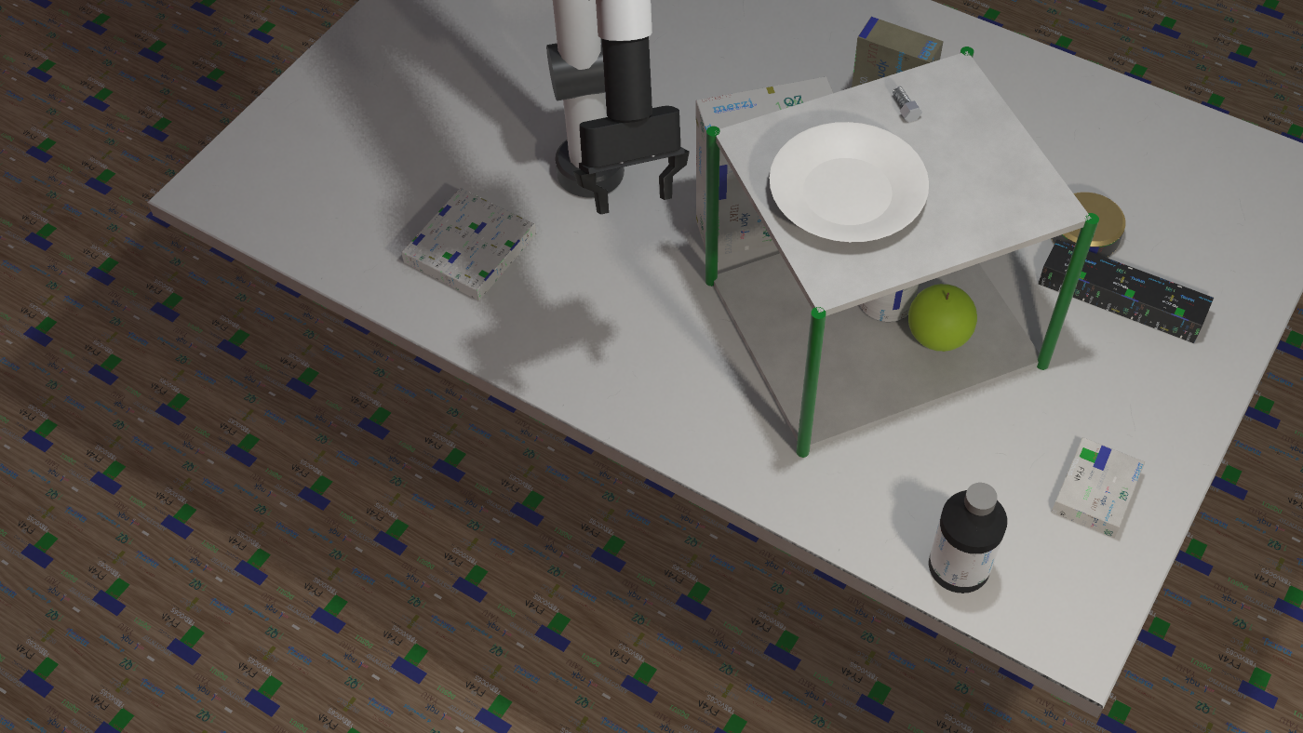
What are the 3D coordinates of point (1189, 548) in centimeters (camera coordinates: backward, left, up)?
(-235.4, -84.9, -28.7)

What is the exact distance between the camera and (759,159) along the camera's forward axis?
1.556 metres

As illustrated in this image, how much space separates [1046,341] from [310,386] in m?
1.368

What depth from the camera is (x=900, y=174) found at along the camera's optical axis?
5.009 ft

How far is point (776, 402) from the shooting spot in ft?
5.560

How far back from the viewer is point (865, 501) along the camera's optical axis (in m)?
1.621

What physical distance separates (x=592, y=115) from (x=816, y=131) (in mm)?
337

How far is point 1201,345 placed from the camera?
1.726m

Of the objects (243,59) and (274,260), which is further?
(243,59)

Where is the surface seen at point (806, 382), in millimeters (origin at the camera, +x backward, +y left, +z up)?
(-1535, -159, -17)

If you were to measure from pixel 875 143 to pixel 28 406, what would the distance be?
167.7 centimetres

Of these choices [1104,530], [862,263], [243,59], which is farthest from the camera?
[243,59]

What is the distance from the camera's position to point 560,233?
6.048 feet

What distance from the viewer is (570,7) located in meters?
1.640

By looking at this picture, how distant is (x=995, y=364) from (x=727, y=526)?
786 mm

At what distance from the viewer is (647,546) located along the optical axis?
2380 millimetres

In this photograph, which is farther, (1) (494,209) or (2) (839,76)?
(2) (839,76)
